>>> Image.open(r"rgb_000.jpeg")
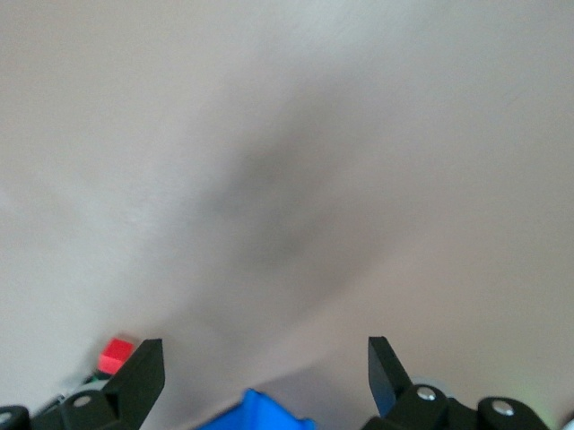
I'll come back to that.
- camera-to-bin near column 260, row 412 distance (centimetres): 54.3
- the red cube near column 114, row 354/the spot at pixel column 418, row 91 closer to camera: spot at pixel column 418, row 91
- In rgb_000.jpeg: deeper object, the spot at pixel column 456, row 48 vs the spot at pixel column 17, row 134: spot at pixel column 17, row 134
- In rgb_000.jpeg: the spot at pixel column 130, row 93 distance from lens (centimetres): 37.9
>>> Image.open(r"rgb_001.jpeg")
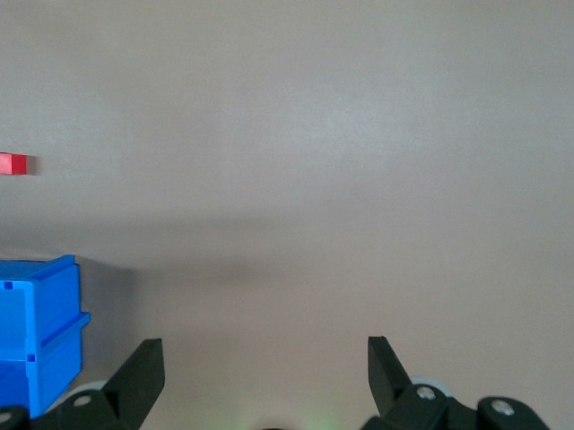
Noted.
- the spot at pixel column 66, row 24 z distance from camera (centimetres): 60.3
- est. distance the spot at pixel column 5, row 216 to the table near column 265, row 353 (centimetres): 56.9
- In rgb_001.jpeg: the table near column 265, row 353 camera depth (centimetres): 69.6
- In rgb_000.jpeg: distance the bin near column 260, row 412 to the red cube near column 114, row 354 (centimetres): 24.6
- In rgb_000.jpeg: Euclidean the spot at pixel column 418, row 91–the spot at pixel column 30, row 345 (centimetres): 70.1
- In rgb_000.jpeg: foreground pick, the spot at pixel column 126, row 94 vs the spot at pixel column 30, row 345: spot at pixel column 126, row 94
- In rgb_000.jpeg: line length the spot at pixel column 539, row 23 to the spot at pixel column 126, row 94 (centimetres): 41.9
